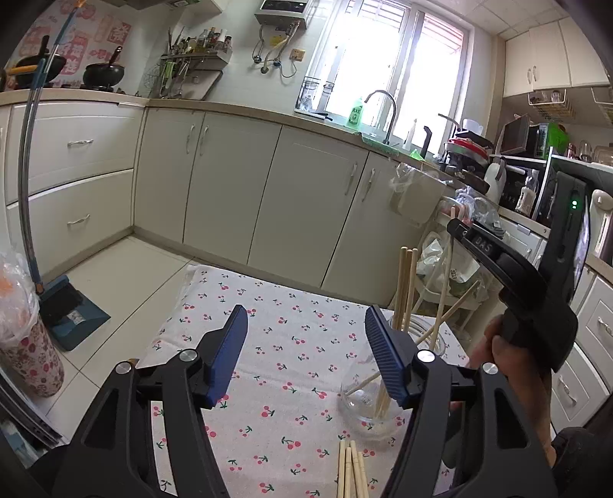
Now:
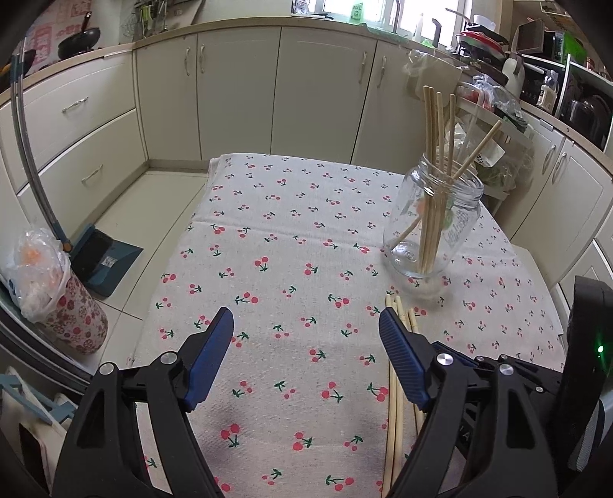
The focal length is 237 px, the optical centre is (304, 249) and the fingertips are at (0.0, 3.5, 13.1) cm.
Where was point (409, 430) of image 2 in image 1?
out of view
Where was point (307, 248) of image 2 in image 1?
[267, 390]
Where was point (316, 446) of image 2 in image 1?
out of view
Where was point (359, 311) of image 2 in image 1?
[309, 453]
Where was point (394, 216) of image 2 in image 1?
[356, 359]
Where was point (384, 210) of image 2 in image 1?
[348, 350]
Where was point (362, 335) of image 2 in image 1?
[310, 474]
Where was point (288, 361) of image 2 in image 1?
[240, 489]
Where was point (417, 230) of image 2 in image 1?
[374, 383]
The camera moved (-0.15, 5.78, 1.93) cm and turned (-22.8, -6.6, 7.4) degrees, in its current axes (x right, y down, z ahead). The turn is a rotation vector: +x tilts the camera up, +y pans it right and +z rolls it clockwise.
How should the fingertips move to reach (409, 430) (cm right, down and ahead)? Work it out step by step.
Same point in image 1: out of view, so can't triangulate
Depth: about 12.3 cm
Right of the camera: about 7.7 cm
Down from the camera: about 13.4 cm
From the fingertips = (right, down, depth) - fingertips = (7.7, 13.4, 12.3) - (0.0, 3.5, 13.1) = (7.7, 9.9, -0.8) cm
Between the fingers? no
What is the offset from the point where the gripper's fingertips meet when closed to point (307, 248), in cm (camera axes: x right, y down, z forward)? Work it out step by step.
Same point in image 1: (267, 390)
Lens distortion: too large to triangulate
Depth: about 24.5 cm
Right of the camera = (x - centre x) * depth / focal length = (307 - 304) * 24.5 / 237 = 0.3 cm
Down from the camera = (y - centre y) * depth / focal length = (248 - 249) * 24.5 / 237 = -0.1 cm
From the fingertips = (right, down, depth) - fingertips = (0.3, -0.1, 24.5) - (0.0, 3.5, 13.1) = (0.3, -3.6, 11.4) cm
Between the fingers? no
